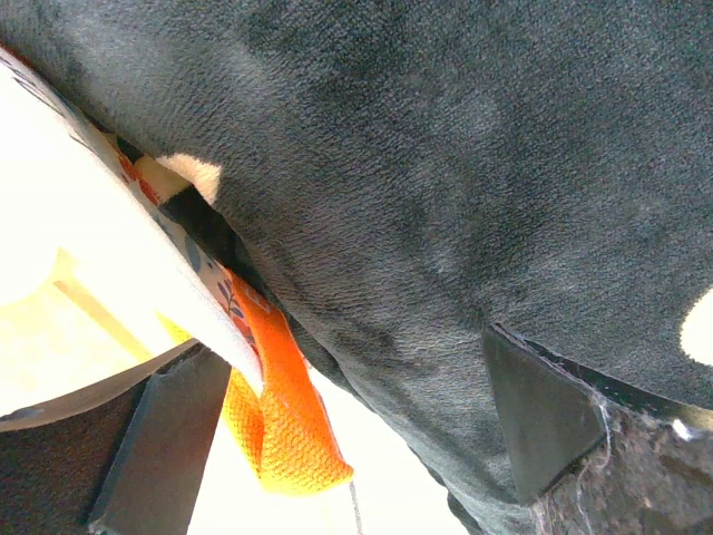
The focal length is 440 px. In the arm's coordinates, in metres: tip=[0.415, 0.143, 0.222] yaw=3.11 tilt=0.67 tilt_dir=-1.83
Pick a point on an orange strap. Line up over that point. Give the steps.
Orange strap: at (280, 411)
Where the gripper would land: (347, 304)
Offset right in the picture ≈ -0.027 m
Offset up in the picture ≈ -0.023 m
Picture right, in the arm's axes = (cos(yaw), sin(yaw)) = (cos(3.11), sin(3.11)) = (-1.000, 0.032)
Picture up, in the arm's axes = (-sin(yaw), cos(yaw)) = (-0.032, -1.000)
Move = offset right × picture right + offset up × picture up = -0.027 × (-1.000, 0.032) + (-0.023) × (-0.032, -1.000) = (0.028, 0.022) m
New position = tip + move = (0.415, 0.143) + (0.028, 0.022) = (0.443, 0.165) m
Length of the move = √(0.028² + 0.022²) = 0.036 m
Lined up before the move (within 0.02 m)? 0.036 ≥ 0.02, so no
